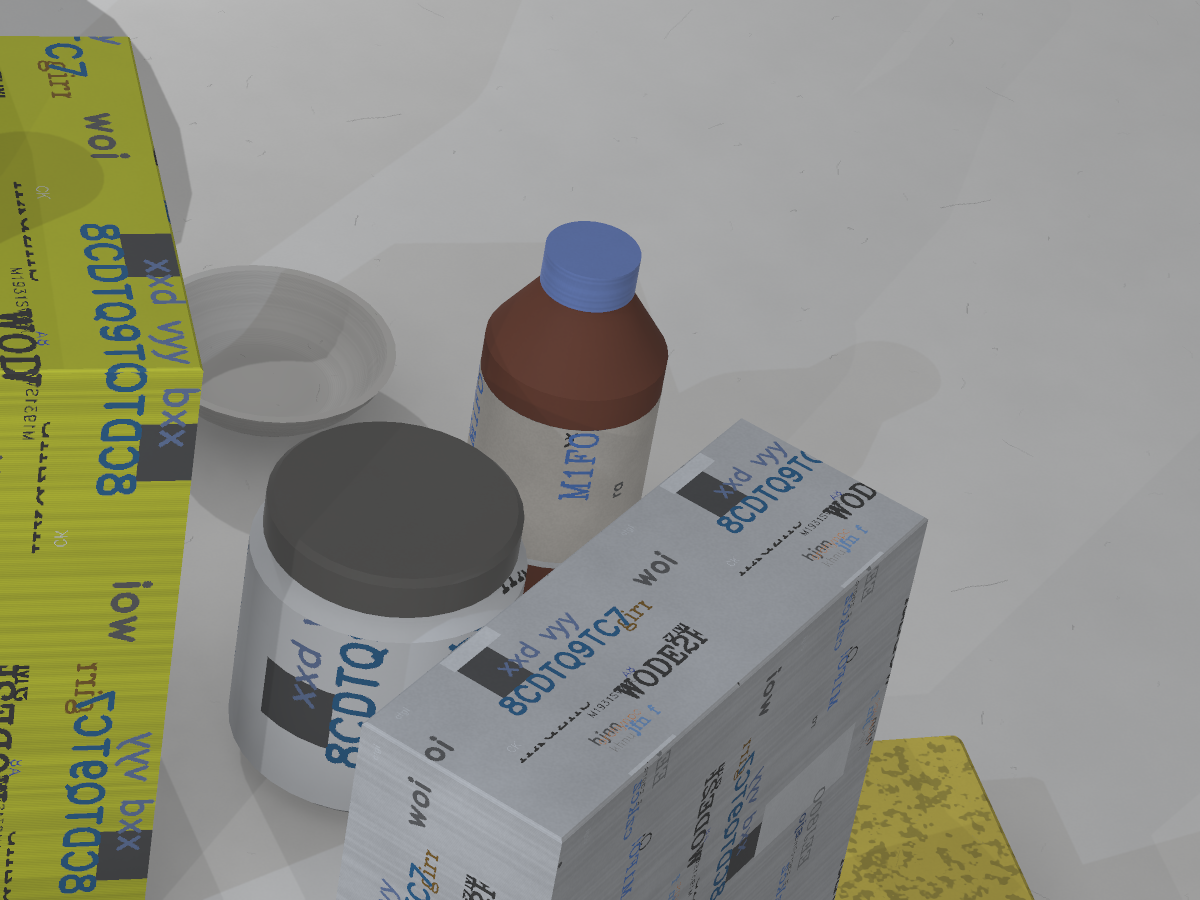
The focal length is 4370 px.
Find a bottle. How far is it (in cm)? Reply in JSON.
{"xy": [571, 391], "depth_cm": 134.8}
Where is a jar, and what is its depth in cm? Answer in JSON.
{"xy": [363, 590], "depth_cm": 125.5}
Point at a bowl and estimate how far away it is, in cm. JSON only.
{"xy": [284, 349], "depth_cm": 147.8}
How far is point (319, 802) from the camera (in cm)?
130.3
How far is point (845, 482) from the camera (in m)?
1.119
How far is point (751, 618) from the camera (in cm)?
107.2
